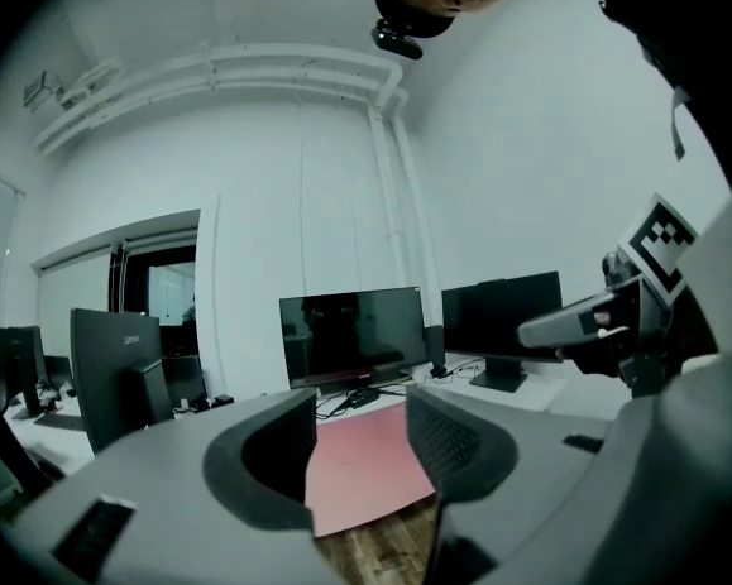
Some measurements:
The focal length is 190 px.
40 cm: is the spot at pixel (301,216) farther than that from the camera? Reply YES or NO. YES.
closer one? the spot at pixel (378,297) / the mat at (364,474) The mat at (364,474).
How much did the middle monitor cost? The photo doesn't show what the monitor cost, so I can't tell.
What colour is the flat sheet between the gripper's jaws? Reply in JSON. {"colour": "pink"}
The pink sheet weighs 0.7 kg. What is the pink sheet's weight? The pink sheet weighs 0.7 kg.
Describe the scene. A gripper's two dark jaws reach towards a white desk in a room with white walls, with a pink sheet visible between them. Several black monitors stand on the desks, and white pipes run along the upper wall. On the right, another gripper carries a black-and-white square marker.
